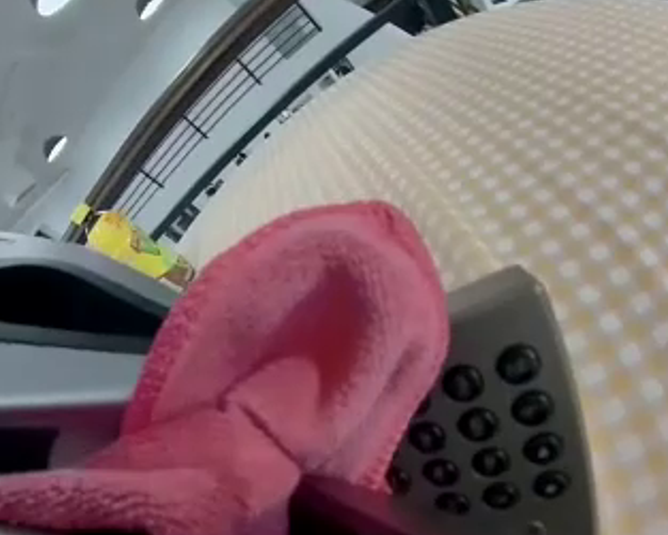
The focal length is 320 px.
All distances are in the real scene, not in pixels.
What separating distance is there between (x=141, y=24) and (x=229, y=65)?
21.194ft

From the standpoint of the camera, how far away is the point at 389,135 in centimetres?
41.1

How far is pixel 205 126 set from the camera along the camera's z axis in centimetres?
661.2

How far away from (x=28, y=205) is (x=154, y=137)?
5.982 meters

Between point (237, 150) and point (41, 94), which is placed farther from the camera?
point (41, 94)

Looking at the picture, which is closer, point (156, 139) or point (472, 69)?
point (472, 69)

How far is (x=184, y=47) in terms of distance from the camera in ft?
17.970

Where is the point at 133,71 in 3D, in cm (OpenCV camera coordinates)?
(-378.9, -415.7, 529.2)

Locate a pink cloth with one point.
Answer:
(289, 348)

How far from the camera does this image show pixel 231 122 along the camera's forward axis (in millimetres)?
6692

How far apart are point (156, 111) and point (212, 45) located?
9.14 inches

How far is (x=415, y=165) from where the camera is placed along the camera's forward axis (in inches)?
13.42

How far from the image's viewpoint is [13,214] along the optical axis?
3584mm

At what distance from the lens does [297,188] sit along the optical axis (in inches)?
19.09

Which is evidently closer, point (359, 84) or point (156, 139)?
point (359, 84)

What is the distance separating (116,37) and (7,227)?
390.1 centimetres

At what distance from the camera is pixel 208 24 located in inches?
213.55

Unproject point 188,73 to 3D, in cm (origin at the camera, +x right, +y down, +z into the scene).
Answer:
(-35.6, -52.9, 74.5)
